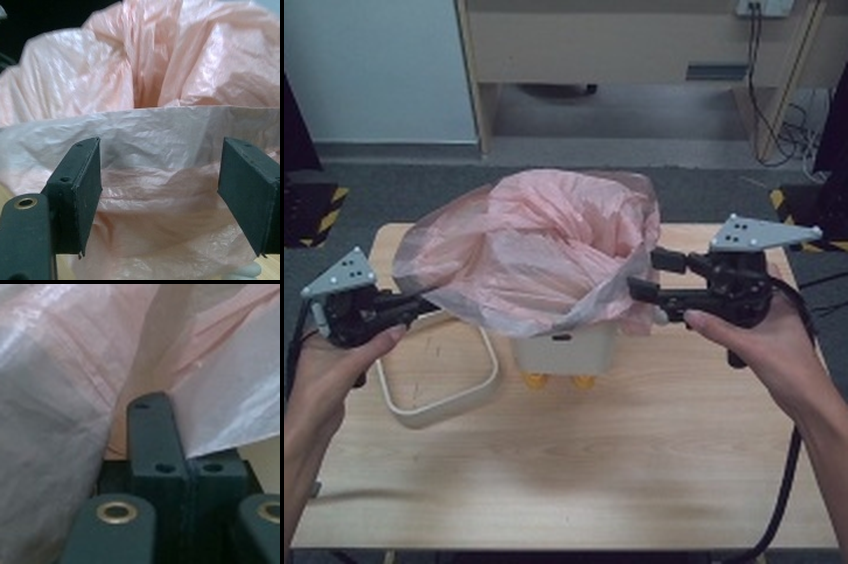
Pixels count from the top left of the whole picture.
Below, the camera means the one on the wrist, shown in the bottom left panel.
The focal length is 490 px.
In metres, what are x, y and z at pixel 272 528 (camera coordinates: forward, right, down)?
(0.071, 0.019, 0.015)

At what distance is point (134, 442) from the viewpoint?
92mm

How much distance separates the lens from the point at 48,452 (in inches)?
3.67

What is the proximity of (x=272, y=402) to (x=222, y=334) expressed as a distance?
0.025 metres

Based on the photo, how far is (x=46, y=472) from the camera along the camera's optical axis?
0.308ft

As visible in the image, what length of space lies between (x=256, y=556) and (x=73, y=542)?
0.081 ft

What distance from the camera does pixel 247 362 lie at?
9.7 cm

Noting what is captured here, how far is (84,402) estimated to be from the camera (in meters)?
0.096

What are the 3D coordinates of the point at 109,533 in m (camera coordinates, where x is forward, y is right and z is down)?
(0.068, -0.004, 0.015)

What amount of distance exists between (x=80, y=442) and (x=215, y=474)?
0.028m

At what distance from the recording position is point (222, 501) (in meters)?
0.084

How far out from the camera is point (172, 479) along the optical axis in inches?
3.22

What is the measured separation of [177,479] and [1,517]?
0.115ft

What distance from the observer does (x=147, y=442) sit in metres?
0.092

